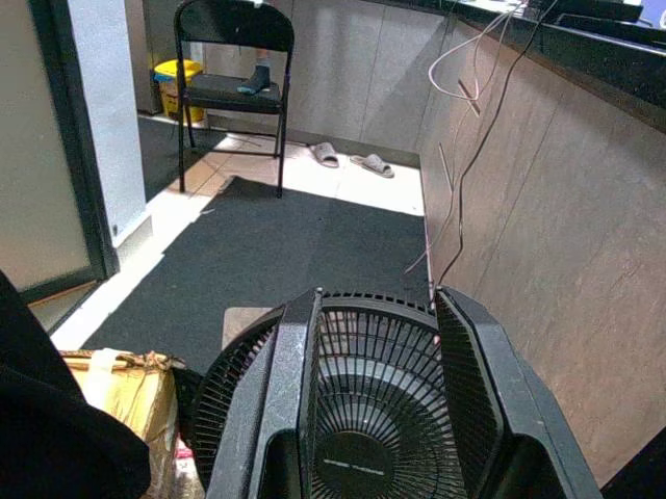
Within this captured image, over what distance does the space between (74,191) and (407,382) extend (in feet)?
3.351

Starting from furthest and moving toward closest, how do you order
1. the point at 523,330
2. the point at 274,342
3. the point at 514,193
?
the point at 514,193 > the point at 523,330 > the point at 274,342

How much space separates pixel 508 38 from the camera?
3.263 ft

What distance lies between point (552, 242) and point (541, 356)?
0.161 meters

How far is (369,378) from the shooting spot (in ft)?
1.269

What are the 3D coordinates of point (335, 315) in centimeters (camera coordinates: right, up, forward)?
(0.2, -6.5, 38.5)

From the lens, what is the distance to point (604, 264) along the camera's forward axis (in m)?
0.468

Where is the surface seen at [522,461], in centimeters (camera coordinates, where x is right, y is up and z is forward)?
(3.0, -3.5, 6.7)

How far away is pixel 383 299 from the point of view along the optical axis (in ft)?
1.272

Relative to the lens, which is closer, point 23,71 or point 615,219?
point 615,219

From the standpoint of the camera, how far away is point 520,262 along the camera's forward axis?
2.299 feet

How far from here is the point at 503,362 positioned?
0.078 meters

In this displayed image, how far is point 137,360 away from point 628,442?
51.1cm

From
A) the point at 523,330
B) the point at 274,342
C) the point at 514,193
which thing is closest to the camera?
the point at 274,342

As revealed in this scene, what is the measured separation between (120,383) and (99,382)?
0.074 feet

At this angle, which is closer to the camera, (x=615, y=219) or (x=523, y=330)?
(x=615, y=219)

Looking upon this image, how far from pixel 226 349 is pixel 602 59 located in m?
0.560

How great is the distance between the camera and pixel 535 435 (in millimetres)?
66

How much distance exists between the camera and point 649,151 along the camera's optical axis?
0.432 metres

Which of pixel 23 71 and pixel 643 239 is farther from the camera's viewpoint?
pixel 23 71

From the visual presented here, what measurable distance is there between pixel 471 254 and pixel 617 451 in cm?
62.6

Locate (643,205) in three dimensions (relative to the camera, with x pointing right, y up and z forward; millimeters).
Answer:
(312, 40, 424)

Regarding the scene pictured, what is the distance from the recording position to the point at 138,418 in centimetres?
45.7
